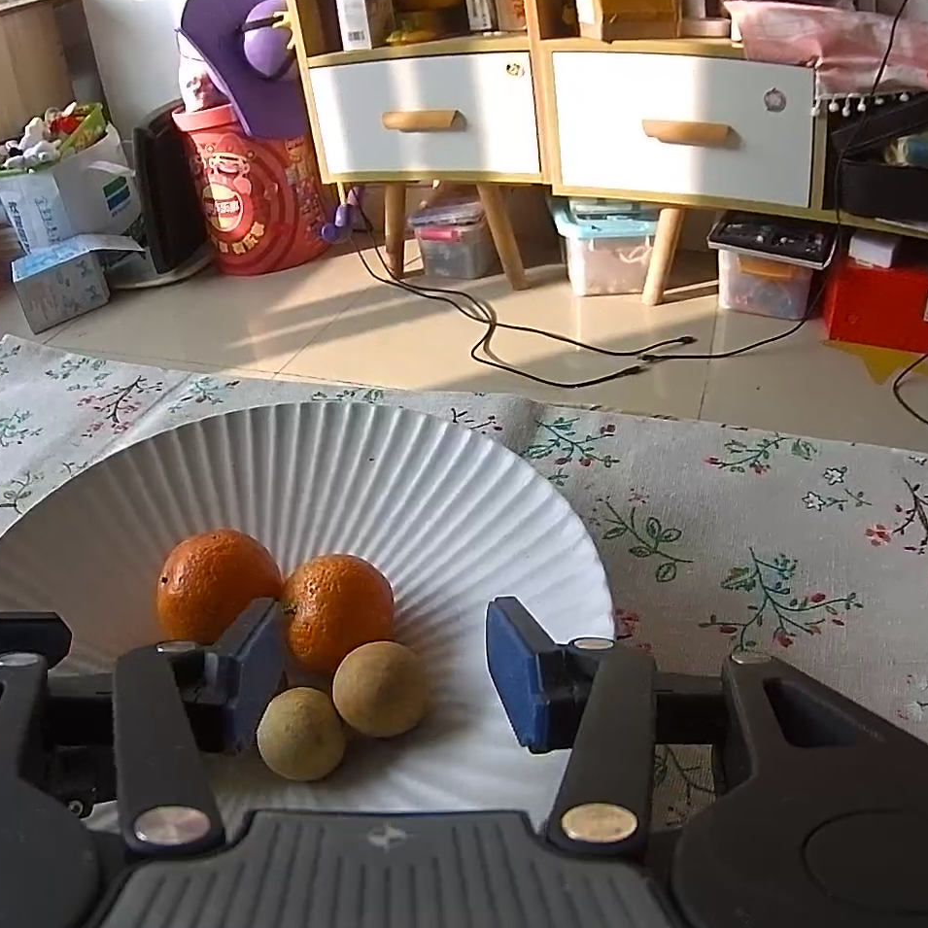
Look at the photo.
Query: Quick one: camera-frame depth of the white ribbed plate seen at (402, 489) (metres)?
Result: About 0.249 metres from the camera.
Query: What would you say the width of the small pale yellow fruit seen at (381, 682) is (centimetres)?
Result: About 2.5 centimetres.
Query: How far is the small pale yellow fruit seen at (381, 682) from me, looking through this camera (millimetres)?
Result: Looks like 178 millimetres.
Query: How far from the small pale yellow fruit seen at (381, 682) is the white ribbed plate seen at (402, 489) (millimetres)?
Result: approx 84 millimetres
